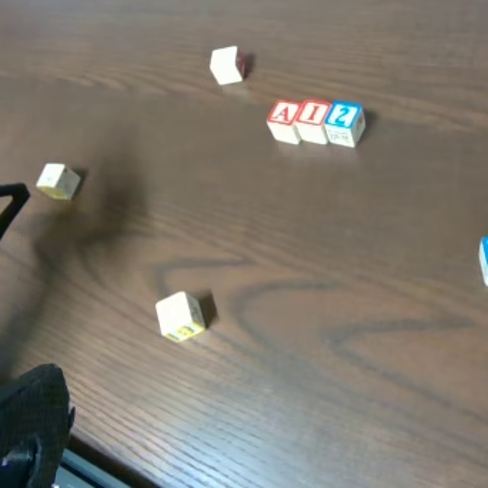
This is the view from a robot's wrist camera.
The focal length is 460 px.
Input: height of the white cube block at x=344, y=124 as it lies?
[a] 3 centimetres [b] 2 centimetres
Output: [a]
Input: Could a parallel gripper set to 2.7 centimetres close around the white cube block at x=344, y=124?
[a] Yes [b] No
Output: [b]
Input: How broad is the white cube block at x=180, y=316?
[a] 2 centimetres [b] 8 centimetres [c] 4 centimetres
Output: [c]
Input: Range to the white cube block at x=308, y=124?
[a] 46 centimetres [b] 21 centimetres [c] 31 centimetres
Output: [a]
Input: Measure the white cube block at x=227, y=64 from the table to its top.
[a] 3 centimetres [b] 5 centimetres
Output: [a]
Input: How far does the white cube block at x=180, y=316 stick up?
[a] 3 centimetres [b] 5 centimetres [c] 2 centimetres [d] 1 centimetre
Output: [a]
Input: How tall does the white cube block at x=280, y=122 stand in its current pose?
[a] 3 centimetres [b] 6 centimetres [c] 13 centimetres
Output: [a]
